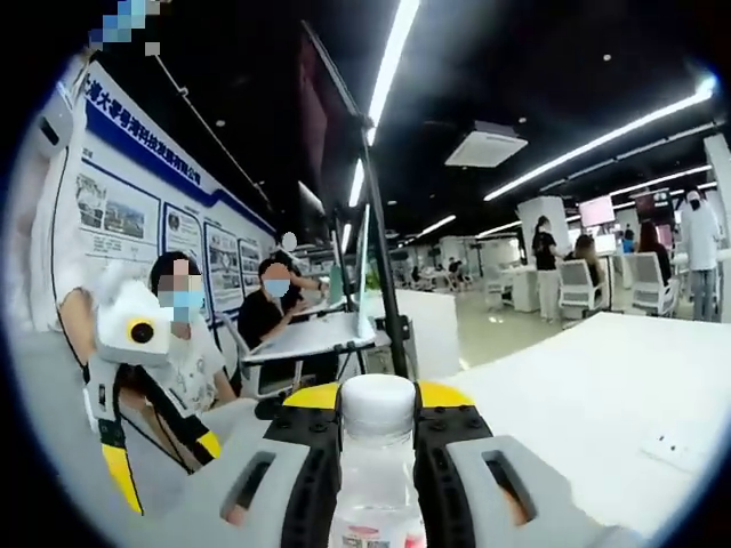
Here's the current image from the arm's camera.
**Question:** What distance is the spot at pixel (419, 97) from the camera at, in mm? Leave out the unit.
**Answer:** 2022

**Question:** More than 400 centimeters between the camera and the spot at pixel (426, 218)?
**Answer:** Yes.

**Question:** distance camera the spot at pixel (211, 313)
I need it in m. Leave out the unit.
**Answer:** 2.154

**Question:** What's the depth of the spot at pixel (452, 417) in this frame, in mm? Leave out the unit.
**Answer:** 73

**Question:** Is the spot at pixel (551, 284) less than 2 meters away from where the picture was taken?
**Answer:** No.

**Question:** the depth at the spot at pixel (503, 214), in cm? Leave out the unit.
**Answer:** 529.7

